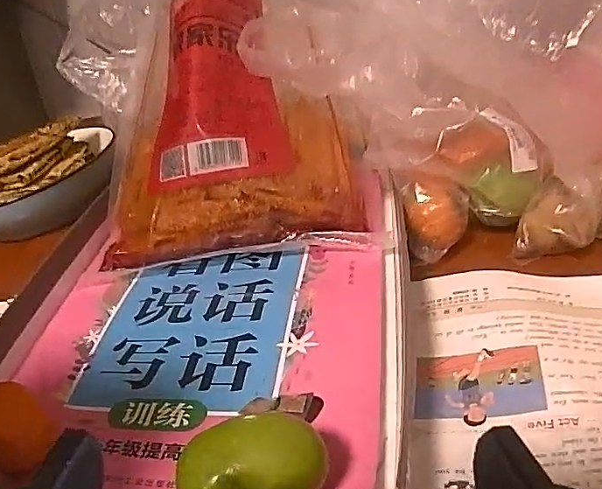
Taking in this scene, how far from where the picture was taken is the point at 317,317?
0.282 metres

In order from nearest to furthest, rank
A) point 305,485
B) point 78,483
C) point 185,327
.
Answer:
point 78,483 < point 305,485 < point 185,327

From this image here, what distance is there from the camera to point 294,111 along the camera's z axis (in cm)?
36.2

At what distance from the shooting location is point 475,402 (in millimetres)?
227

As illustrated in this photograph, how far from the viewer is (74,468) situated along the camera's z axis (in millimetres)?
89

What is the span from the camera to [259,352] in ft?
0.874

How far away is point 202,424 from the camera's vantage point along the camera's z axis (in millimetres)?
231

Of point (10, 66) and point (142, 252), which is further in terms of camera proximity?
point (10, 66)

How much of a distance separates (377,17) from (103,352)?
0.829 ft

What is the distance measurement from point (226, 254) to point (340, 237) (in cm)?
7.7

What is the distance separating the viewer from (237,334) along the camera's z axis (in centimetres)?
28.0

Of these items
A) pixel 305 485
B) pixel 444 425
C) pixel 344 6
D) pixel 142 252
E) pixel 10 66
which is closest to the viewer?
pixel 305 485

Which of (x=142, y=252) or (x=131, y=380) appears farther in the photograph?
(x=142, y=252)

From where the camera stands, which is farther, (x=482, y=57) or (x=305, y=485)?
(x=482, y=57)

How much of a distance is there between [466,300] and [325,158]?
13.1 centimetres

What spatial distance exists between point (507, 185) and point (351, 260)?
109 mm

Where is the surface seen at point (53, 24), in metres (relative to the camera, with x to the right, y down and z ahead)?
(-0.657, -0.603, 1.252)

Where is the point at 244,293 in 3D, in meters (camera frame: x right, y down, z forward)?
(-0.033, 0.029, 0.312)

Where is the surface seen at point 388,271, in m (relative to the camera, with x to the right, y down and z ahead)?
(0.051, 0.016, 0.311)

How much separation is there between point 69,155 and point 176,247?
0.836ft

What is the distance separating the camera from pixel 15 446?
0.645ft

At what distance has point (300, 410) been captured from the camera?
0.230 m
